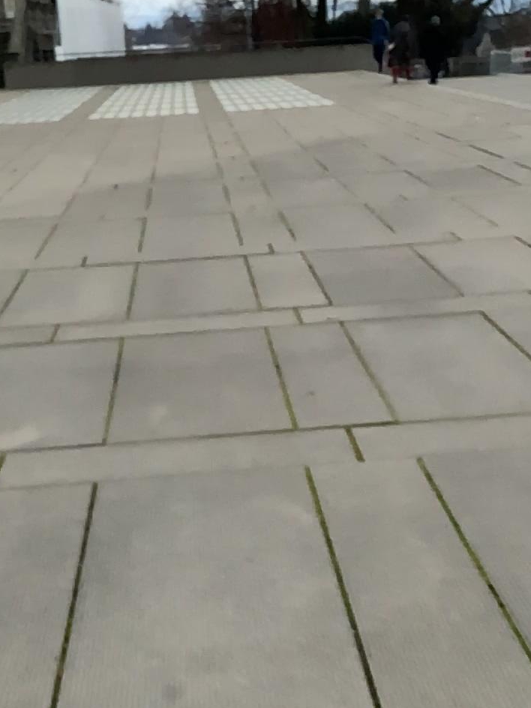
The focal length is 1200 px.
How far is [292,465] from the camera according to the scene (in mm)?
4277

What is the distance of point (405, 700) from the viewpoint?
9.01 ft

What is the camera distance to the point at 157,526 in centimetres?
381

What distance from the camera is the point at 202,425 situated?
186 inches

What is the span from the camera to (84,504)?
13.2 feet

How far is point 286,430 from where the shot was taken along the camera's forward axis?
4.62 meters

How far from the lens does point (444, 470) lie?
4.14 m

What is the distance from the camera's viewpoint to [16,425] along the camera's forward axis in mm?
4838

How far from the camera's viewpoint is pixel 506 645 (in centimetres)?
296
